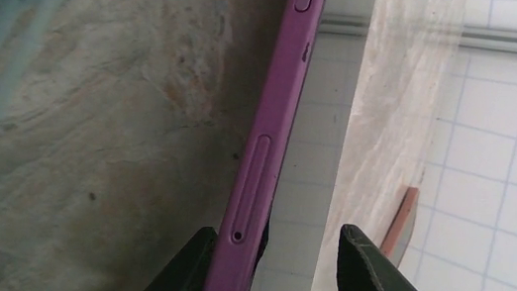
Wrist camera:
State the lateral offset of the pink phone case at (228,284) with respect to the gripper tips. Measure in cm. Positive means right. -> -0.9
